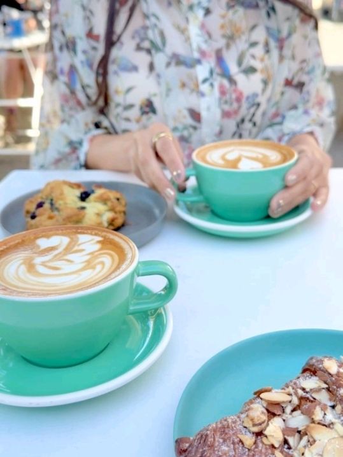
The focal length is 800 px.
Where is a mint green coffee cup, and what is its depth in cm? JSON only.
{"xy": [238, 177], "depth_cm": 84.7}
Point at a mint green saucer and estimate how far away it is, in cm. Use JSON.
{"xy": [238, 228], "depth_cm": 84.8}
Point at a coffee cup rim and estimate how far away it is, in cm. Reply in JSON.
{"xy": [249, 141], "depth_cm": 93.2}
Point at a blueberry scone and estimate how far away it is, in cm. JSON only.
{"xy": [75, 206], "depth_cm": 87.2}
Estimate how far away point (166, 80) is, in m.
1.13
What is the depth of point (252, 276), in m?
0.80
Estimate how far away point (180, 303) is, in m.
0.76
